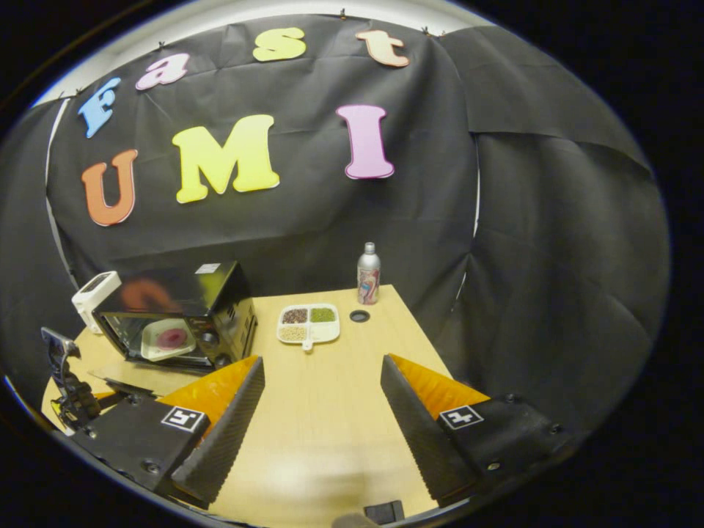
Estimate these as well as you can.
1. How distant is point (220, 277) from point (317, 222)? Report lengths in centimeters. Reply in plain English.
They're about 39 cm apart.
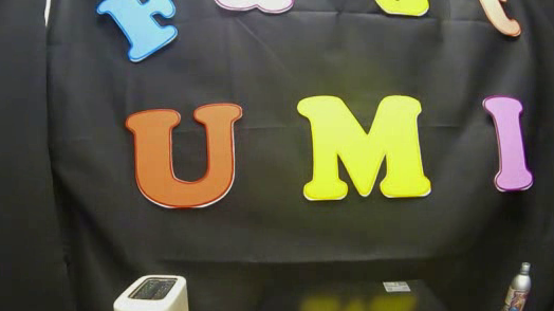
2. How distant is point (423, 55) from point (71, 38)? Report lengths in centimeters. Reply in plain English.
They're about 102 cm apart.
